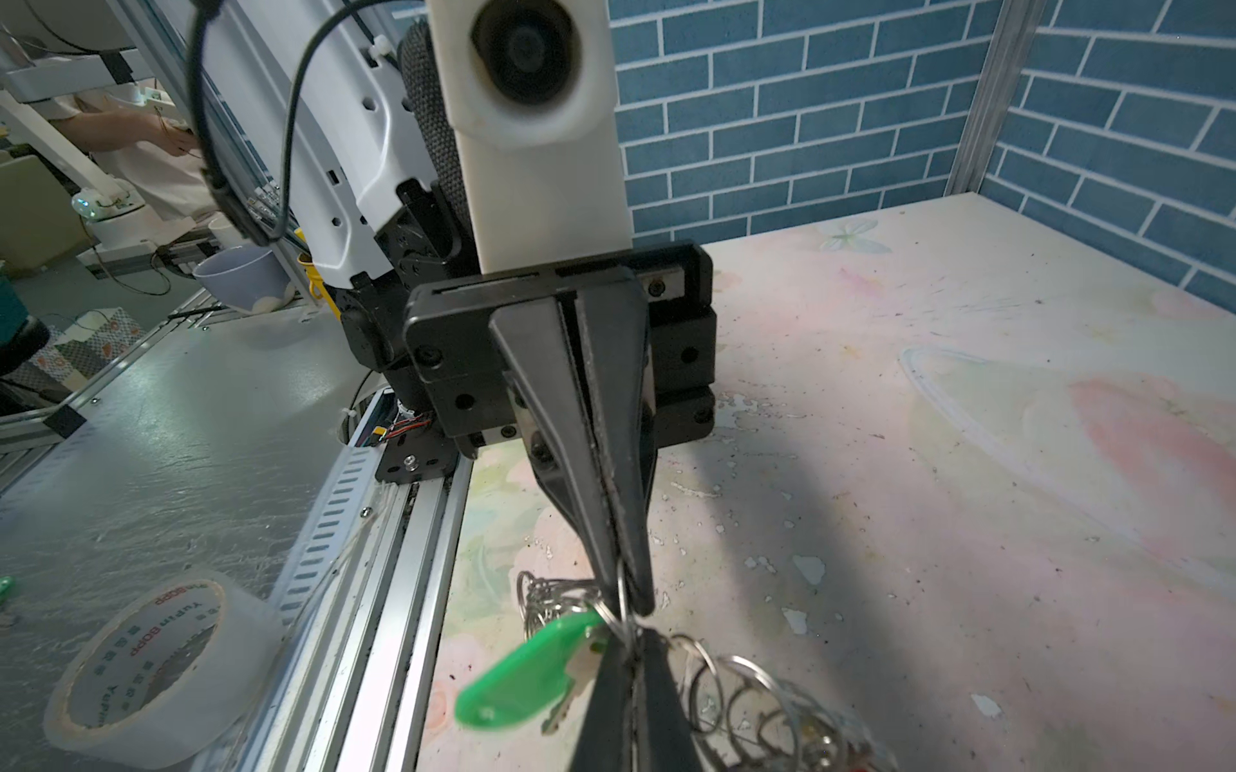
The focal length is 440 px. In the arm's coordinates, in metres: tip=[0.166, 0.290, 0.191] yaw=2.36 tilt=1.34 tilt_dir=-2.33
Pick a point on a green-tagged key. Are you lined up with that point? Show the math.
Green-tagged key: pixel (530, 679)
Going straight down, the gripper lands at: (624, 652)
Gap right in the image ≈ -0.023 m
Gap up in the image ≈ -0.001 m
Image right, in the arm's axes = (cos(yaw), sin(yaw)) = (cos(2.36), sin(2.36)) = (-0.710, 0.704)
Image up, in the arm's axes = (-sin(yaw), cos(yaw)) = (-0.704, -0.710)
Move = gap right * image right + gap up * image up = -0.023 * (-0.710, 0.704) + (-0.001) * (-0.704, -0.710) = (0.017, -0.015) m
Goal = tip + move = (0.166, 0.290) + (0.017, -0.015) = (0.183, 0.275) m
Distance to move = sqrt(0.017^2 + (-0.015)^2) = 0.023 m
Lined up (within 0.02 m)? 0.023 >= 0.02, so no
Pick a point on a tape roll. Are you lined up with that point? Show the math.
Tape roll: pixel (135, 719)
Going straight down, the gripper lands at: (624, 652)
Gap right in the image ≈ -0.278 m
Gap up in the image ≈ 0.039 m (measured in the arm's xy plane; from this camera angle, the point appears below the landing spot)
Image right, in the arm's axes = (cos(yaw), sin(yaw)) = (cos(2.36), sin(2.36)) = (-0.710, 0.704)
Image up, in the arm's axes = (-sin(yaw), cos(yaw)) = (-0.704, -0.710)
Move = gap right * image right + gap up * image up = -0.278 * (-0.710, 0.704) + 0.039 * (-0.704, -0.710) = (0.170, -0.223) m
Goal = tip + move = (0.166, 0.290) + (0.170, -0.223) = (0.336, 0.067) m
Distance to move = sqrt(0.170^2 + (-0.223)^2) = 0.280 m
Lined up (within 0.02 m)? 0.280 >= 0.02, so no
